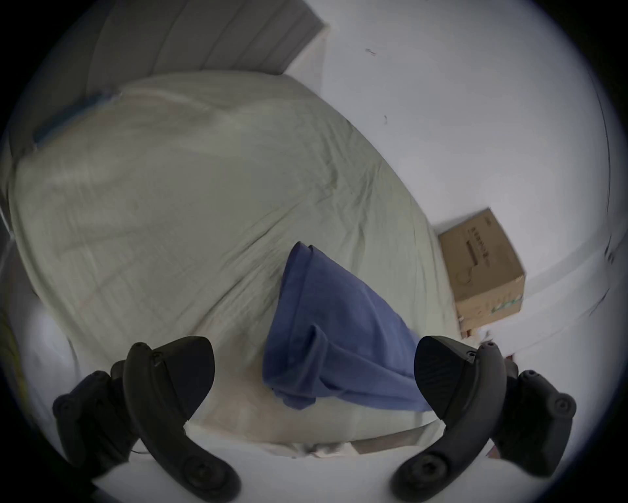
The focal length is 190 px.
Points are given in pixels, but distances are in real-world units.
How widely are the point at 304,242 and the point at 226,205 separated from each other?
10.6 centimetres

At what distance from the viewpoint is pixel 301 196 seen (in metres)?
0.274

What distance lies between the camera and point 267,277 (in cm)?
18.1

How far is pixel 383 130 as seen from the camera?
0.849 meters

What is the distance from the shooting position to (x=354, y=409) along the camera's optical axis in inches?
7.16

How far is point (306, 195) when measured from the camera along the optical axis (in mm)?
284

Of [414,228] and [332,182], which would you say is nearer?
[332,182]

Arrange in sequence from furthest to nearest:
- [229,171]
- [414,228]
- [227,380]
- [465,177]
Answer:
[465,177]
[414,228]
[229,171]
[227,380]

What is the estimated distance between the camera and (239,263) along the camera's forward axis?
0.551 feet

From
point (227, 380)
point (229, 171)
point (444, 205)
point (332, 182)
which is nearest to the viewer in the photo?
point (227, 380)

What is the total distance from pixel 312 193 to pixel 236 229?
157mm

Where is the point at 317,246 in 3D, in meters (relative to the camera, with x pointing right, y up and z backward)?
(0.004, 0.008, -0.250)

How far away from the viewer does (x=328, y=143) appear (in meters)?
0.454

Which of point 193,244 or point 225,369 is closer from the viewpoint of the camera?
point 225,369

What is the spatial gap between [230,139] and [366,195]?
35.1cm

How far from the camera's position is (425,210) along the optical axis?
114.0cm

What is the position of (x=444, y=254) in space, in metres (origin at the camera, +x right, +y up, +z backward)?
(0.924, -0.018, -1.122)

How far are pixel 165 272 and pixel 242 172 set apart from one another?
15.7 cm

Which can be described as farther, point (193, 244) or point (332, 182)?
point (332, 182)

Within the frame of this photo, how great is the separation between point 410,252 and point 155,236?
0.596 metres

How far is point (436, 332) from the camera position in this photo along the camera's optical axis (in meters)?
0.463

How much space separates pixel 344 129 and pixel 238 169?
0.650 metres

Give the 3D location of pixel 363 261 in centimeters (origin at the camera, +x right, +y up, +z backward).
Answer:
(8.5, -1.6, -31.5)
